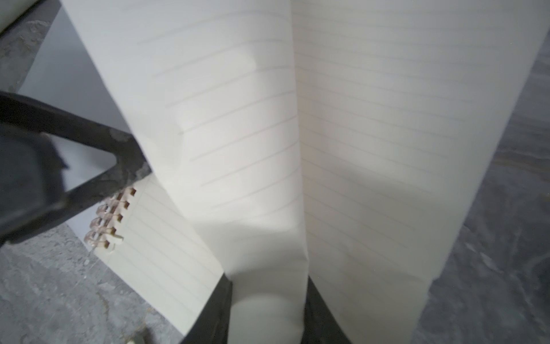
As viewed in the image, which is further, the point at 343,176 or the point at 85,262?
the point at 85,262

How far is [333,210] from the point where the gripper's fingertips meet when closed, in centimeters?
4.8

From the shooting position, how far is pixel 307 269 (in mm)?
107

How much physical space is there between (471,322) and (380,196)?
0.209ft

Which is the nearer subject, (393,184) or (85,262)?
(393,184)

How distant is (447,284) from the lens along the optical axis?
93 mm

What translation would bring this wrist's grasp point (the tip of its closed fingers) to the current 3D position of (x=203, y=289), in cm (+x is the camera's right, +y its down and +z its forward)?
(-4.0, 1.9, 2.4)

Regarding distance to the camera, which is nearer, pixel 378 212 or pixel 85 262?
pixel 378 212

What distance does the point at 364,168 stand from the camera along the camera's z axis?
10.8cm

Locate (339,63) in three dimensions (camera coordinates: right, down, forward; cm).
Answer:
(4.5, -6.0, 11.9)

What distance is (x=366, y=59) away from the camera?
4.56 inches

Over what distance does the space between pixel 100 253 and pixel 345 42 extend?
0.216 m

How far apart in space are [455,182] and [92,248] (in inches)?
9.27

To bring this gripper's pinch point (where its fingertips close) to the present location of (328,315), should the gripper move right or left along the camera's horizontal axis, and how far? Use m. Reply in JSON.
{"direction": "right", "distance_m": 0.020}

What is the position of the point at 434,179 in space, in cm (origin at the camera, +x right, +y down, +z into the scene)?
(8.7, 0.5, 10.0)

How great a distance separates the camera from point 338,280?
104 millimetres

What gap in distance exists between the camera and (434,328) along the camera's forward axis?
9.2cm

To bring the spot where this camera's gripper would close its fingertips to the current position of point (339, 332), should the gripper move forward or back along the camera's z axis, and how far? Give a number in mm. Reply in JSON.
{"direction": "back", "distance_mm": 36}

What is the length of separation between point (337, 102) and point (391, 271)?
0.091 m

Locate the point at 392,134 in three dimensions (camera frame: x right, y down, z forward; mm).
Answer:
(69, -18, 107)

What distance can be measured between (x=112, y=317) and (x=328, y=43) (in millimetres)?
223

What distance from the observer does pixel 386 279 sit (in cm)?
9.9

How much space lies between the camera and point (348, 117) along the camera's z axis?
0.371 feet

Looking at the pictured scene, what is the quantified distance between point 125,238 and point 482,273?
0.209m

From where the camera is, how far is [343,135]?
112 millimetres
